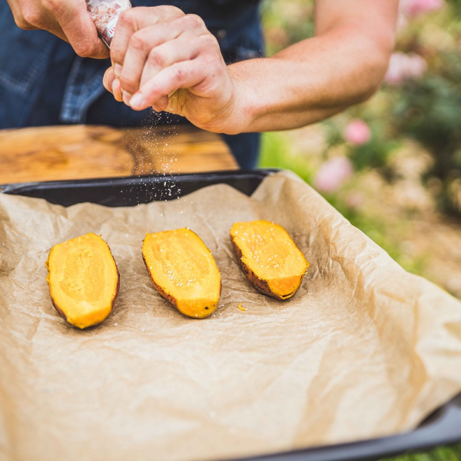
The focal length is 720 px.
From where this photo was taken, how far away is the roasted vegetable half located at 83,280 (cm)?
About 57.8 centimetres.

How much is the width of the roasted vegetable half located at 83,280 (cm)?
I'd put it at 5.7 centimetres.

